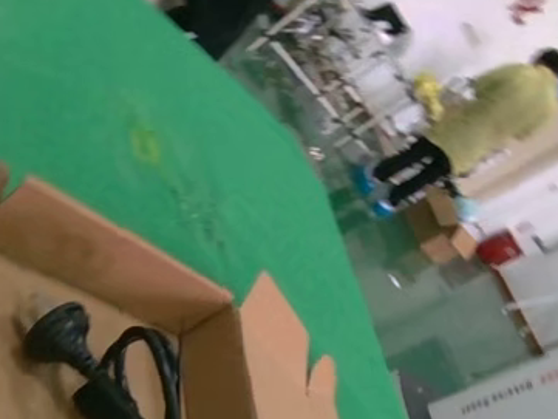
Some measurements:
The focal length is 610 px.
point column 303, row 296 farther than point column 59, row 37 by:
5.7 inches
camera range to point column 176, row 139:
24.1 inches
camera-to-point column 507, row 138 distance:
171.1 inches
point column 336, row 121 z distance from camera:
199.6 inches
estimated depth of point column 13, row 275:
12.8 inches
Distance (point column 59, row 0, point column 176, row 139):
6.6 inches
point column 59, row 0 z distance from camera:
22.1 inches
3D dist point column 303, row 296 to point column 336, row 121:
176.9 inches
